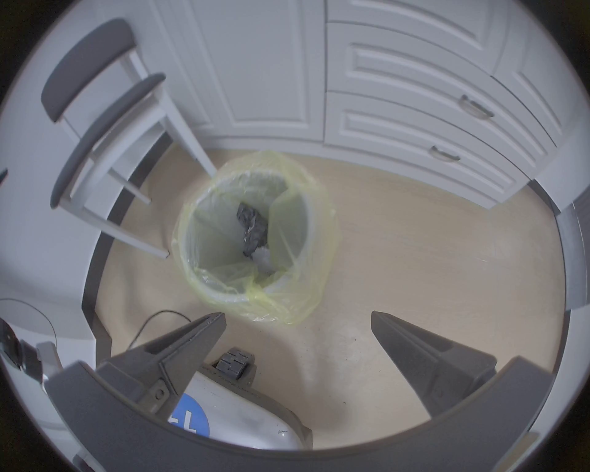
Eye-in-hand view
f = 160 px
The distance from the camera to the spot at x=432, y=169 is 0.42m.
The camera sees the spot at x=347, y=200 at a depth of 0.51m.
The spot at x=303, y=340 is at a depth of 0.37m.
Checking the spot at x=193, y=222 against the spot at x=335, y=310, the farther from the camera turns out to be the spot at x=335, y=310.
The distance of the spot at x=265, y=338 from the spot at x=335, y=310 is about 0.20m.
